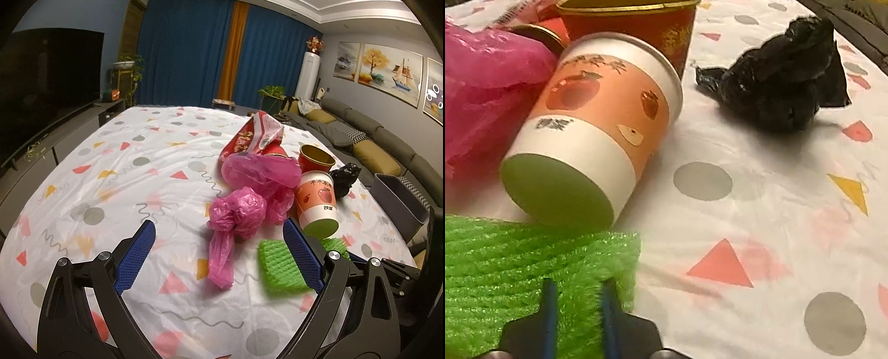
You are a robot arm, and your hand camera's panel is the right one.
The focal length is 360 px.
Which of these is closer to the viewer: the bench at (783,232) or the black bag at (777,87)? The bench sits closer.
What's the camera depth reading for the red bowl at (626,17)? Its depth is about 16.7 cm.
Between the larger pink bag at (475,81) and the paper cup at (592,133), which is nearer the lens? The paper cup.
Depth check: is the surface at (783,118) in front of the surface at (772,15) from the camera's point of view? Yes
Which one is closer up, the surface at (623,241) or the surface at (715,264)? That's the surface at (623,241).
what depth is the surface at (669,174) at Looks like 19.8 cm.
how far away is the surface at (783,118) from the red bowl at (626,17) 11.5 cm or so.
